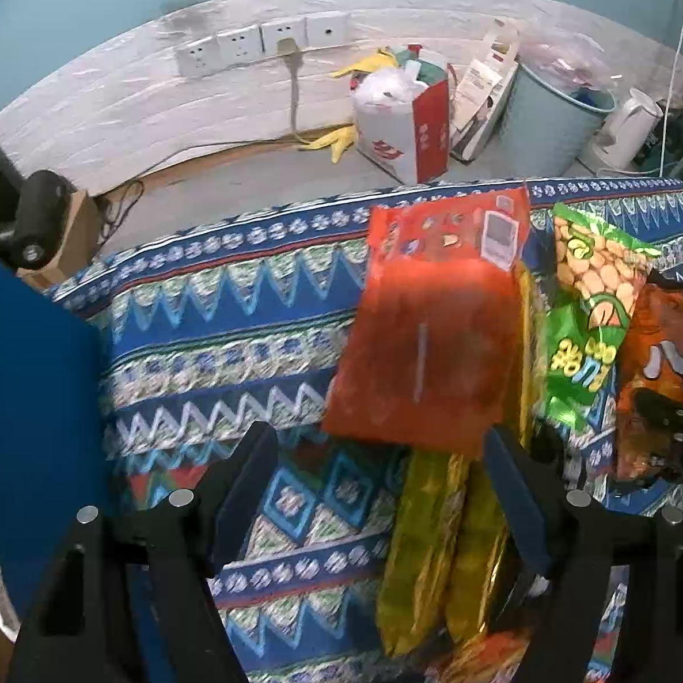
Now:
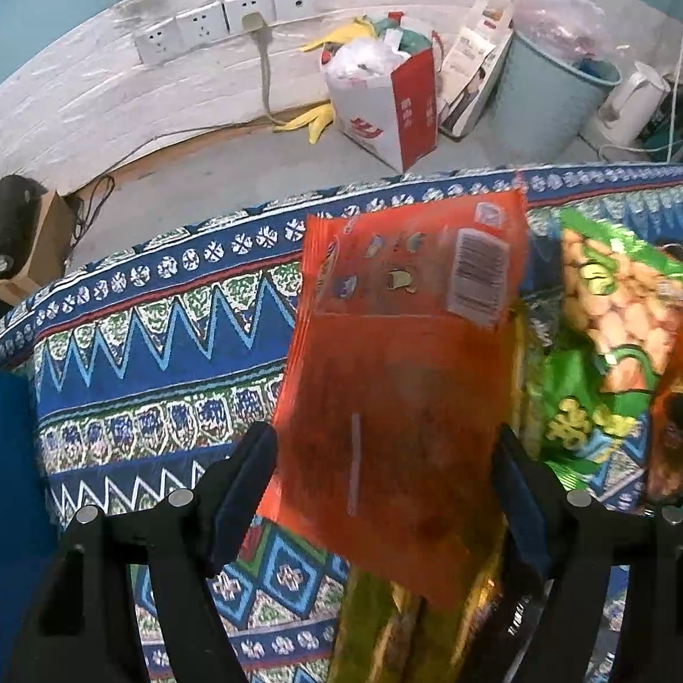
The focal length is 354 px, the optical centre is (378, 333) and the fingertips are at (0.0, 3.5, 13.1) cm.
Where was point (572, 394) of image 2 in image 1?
[567, 336]
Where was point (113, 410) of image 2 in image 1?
[199, 346]
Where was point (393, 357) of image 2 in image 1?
[445, 289]
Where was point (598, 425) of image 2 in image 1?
[588, 353]
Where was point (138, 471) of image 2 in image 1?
[219, 397]
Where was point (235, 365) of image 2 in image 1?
[312, 312]
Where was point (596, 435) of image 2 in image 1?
[588, 361]
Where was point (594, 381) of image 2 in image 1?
[583, 322]
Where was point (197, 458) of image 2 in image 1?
[276, 384]
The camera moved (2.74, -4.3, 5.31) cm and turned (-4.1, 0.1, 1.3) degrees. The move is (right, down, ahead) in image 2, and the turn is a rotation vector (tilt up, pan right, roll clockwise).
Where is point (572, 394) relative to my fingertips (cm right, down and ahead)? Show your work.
Match in image 1: (567, 336)
Lens distortion: too large to triangulate
Estimated depth ≈ 14.1 cm
Right of the camera ≈ 8.8 cm
Down from the camera ≈ 2.8 cm
Offset = (right, down, depth) − fingertips = (8.8, 2.8, 14.1) − (0.0, 3.5, 13.1) = (8.8, -0.7, 1.0) cm
Would closing now pinch that exact spot? no
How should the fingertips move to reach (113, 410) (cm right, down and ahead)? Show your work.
Match in image 1: (199, 346)
Lens distortion: too large to triangulate
Estimated depth ≈ 14.0 cm
Right of the camera ≈ -13.5 cm
Down from the camera ≈ 3.9 cm
Offset = (right, down, depth) − fingertips = (-13.5, 3.9, 14.0) − (0.0, 3.5, 13.1) = (-13.5, 0.4, 0.9) cm
Would closing now pinch that exact spot? no
